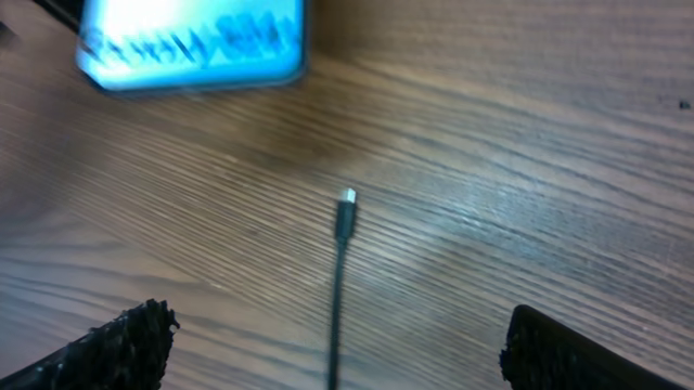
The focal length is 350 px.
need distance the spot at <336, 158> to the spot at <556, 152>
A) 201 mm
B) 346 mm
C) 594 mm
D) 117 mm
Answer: D
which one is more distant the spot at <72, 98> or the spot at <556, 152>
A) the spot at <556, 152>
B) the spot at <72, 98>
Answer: B
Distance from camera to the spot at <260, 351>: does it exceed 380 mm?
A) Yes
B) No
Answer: B
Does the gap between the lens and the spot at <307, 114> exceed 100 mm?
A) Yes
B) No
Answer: A
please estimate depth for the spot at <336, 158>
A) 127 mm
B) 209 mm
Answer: B
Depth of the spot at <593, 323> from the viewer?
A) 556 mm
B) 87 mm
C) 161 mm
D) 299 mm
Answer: C
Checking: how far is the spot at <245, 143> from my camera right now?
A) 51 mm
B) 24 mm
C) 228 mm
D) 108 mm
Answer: C
